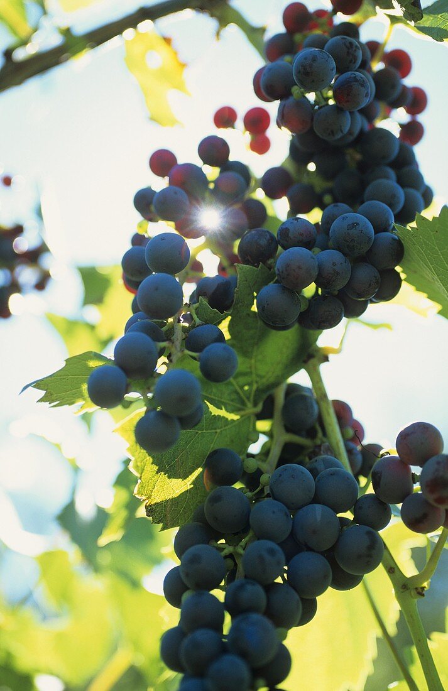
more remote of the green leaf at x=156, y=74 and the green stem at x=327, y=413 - The green leaf.
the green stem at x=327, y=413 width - 0.4 cm.
